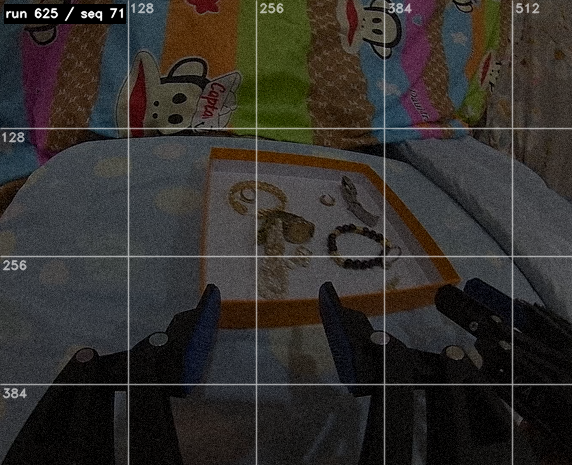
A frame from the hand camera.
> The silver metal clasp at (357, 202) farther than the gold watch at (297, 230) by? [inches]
Approximately 2.5 inches.
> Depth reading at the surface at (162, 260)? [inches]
Approximately 7.2 inches.
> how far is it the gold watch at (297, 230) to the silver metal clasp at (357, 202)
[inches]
approx 4.0 inches
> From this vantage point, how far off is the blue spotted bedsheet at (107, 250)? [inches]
Roughly 6.8 inches from the viewpoint.
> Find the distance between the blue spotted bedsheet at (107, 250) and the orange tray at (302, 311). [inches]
Straight line: 6.2 inches.
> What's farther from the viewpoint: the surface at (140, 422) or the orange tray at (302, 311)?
The farther one is the orange tray at (302, 311).
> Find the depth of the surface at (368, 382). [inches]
It's roughly 2.6 inches from the lens.
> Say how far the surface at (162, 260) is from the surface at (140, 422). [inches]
Just about 6.1 inches.
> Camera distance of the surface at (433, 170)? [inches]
17.1 inches, roughly.
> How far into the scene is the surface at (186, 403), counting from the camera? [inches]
Depth: 4.4 inches.
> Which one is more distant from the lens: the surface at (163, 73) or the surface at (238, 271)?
The farther one is the surface at (163, 73).
